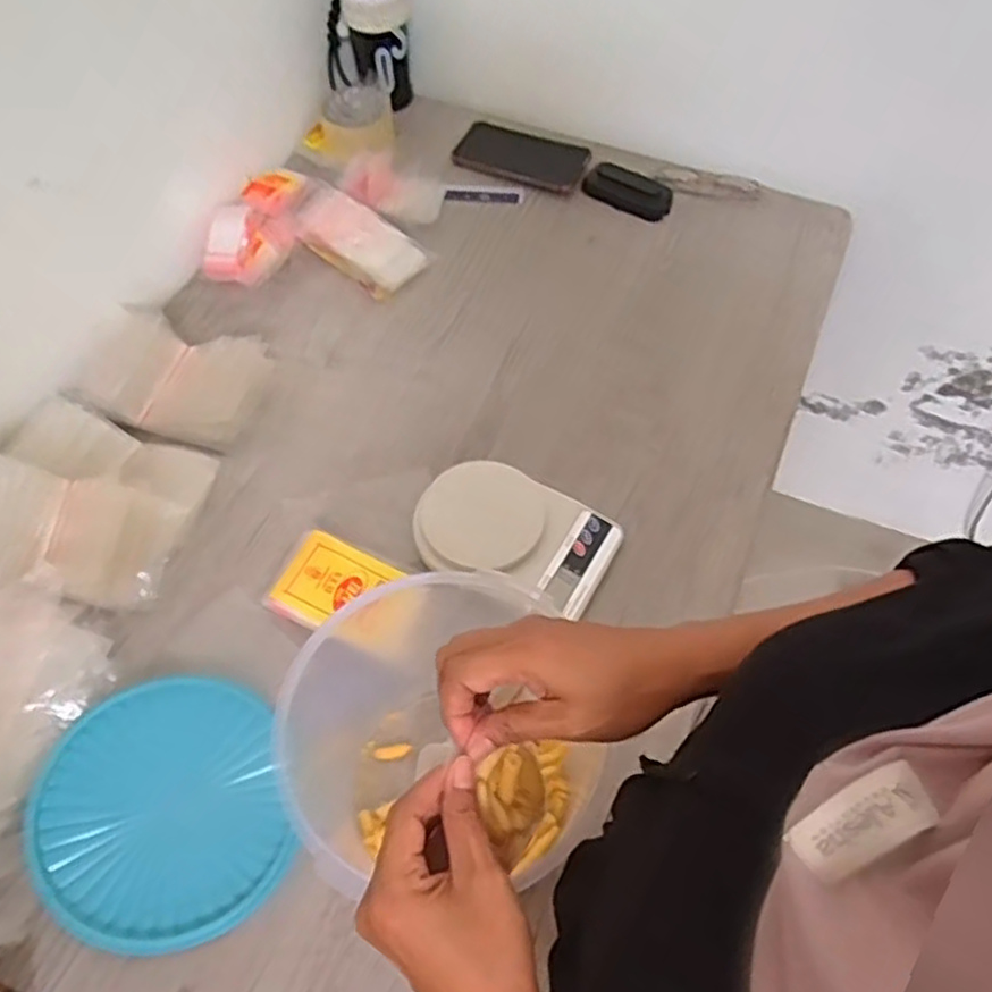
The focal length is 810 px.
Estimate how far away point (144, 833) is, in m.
0.638
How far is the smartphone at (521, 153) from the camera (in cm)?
101.1
